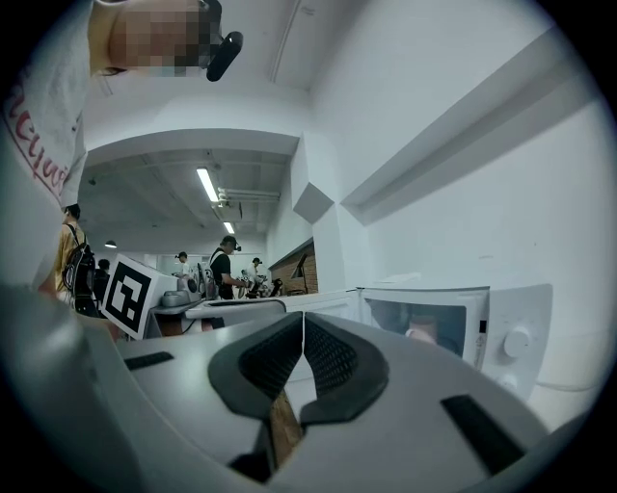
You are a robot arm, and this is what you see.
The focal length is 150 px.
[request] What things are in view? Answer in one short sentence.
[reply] There is a white microwave, a black-and-white marker, a dark gripper, several people, ceiling lights and white walls.
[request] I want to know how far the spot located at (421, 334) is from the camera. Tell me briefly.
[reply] Roughly 0.28 m from the viewpoint.
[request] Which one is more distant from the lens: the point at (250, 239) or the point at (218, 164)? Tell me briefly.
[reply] The point at (250, 239) lies farther out.
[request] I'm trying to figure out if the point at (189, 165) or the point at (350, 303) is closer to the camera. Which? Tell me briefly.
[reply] The point at (350, 303), it seems.
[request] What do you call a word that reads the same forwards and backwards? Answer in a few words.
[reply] A palindrome
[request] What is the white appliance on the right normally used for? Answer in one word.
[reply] Heating
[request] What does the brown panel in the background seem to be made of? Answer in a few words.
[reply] Possibly brick or wood
